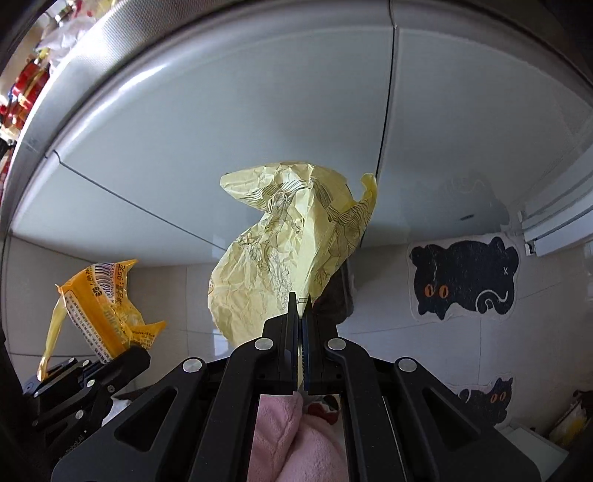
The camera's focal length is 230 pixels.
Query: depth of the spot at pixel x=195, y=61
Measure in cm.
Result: around 10.7cm
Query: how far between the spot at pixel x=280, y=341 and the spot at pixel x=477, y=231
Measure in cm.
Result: around 85.5cm
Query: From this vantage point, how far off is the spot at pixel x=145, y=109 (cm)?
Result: around 13.8cm
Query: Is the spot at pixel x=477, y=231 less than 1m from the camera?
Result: yes
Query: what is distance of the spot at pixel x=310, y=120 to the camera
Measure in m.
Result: around 0.184m
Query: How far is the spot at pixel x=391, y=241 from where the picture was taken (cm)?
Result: around 66.1cm
